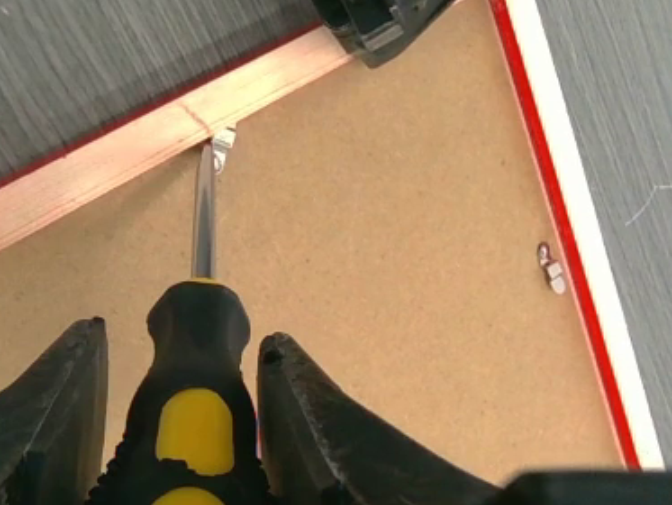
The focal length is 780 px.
<question>Compare the depth of the point at (541,491) and the point at (519,260). Which is farther?</question>
<answer>the point at (519,260)</answer>
<question>closer to camera: the point at (471,275) or the point at (54,358)?</question>
<answer>the point at (54,358)</answer>
<question>Tell which is farther away: the point at (276,439) or the point at (152,271).</question>
<answer>the point at (152,271)</answer>
<question>Find the depth of the point at (662,408).</question>
<answer>0.440 meters</answer>
<question>Tell me how far it is between the point at (519,260) and the point at (276,439).</question>
<answer>0.248 meters</answer>
<question>Based on this photo, what's the distance between the point at (541,491) and the point at (54,358)?</question>
<answer>0.100 meters</answer>
